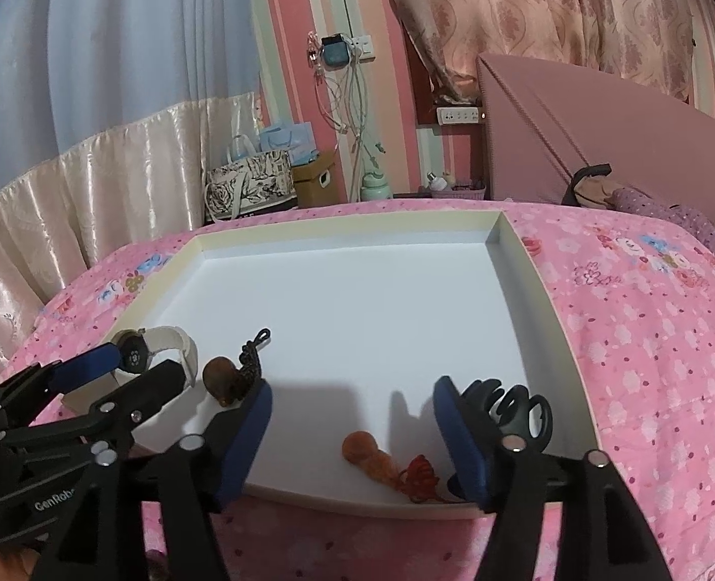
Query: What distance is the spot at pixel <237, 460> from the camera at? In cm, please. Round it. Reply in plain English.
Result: It's about 7 cm away.
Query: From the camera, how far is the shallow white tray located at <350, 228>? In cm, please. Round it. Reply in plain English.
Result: 29 cm.
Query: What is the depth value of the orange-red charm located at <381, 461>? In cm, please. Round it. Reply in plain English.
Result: Maybe 13 cm.
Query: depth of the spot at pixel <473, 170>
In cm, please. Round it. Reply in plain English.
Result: About 104 cm.
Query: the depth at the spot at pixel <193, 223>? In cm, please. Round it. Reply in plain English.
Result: 64 cm from the camera.
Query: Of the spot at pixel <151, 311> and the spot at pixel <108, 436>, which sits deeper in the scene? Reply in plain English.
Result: The spot at pixel <151, 311>, by depth.
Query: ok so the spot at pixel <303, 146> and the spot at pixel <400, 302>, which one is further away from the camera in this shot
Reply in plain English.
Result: Farther: the spot at pixel <303, 146>
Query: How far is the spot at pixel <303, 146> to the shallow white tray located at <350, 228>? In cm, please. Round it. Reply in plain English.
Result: Close to 84 cm.
